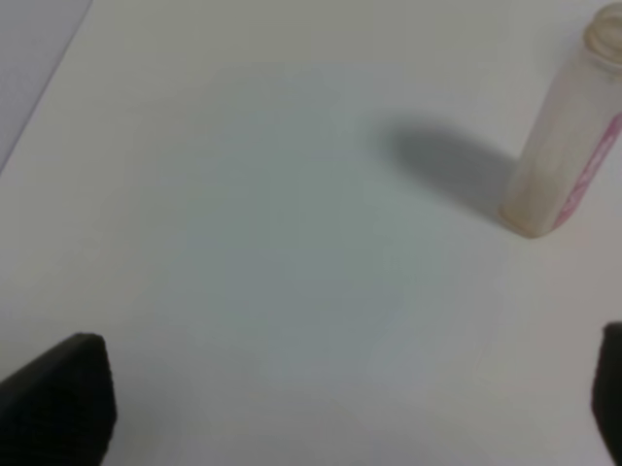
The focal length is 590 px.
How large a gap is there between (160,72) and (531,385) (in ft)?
1.252

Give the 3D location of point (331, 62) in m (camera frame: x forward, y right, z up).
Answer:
(0.518, 0.019, 0.146)

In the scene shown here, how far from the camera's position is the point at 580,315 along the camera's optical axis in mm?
354

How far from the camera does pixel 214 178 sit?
1.408 feet

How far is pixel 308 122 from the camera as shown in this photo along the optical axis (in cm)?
46.8

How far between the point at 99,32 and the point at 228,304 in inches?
12.97

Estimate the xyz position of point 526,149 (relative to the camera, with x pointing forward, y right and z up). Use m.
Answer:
(0.372, 0.135, 0.050)

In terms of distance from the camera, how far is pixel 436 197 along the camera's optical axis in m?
0.415

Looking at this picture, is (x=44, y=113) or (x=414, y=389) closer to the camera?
(x=414, y=389)

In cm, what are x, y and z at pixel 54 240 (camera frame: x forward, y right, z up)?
(39.4, -16.8, -0.7)

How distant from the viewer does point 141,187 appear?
16.68 inches

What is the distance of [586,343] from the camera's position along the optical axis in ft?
1.122

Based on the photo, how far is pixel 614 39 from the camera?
297 mm

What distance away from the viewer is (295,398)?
1.053 feet

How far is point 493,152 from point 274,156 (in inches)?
6.42

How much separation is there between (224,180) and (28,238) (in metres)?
0.136

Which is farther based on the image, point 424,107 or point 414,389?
point 424,107

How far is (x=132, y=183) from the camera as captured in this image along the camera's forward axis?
42.7cm

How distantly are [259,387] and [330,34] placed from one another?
0.349m

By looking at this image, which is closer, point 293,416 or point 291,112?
point 293,416

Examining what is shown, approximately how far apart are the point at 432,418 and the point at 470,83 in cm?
29.5
